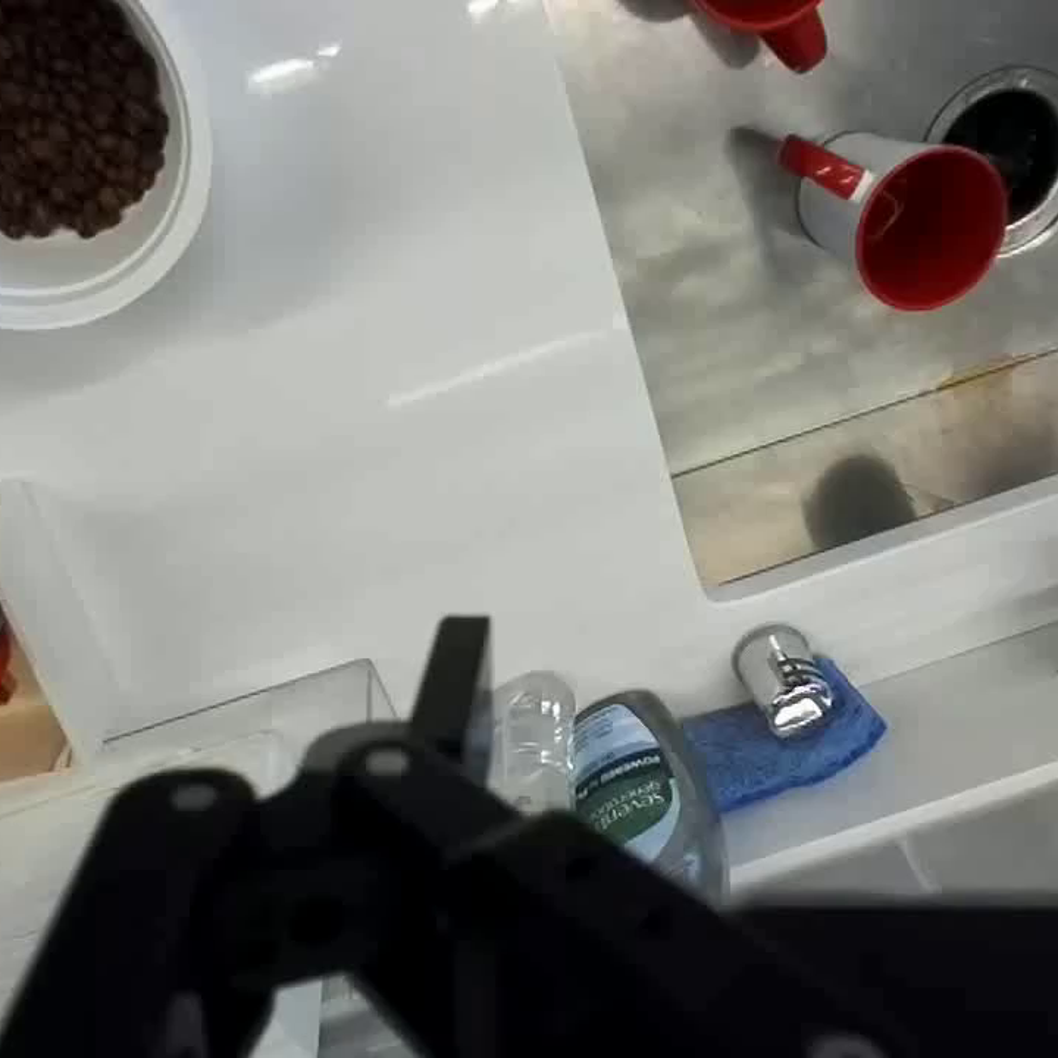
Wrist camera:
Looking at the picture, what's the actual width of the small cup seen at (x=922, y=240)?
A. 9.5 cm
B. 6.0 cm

A. 9.5 cm

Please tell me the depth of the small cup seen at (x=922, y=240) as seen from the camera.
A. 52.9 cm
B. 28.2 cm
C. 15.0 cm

A. 52.9 cm

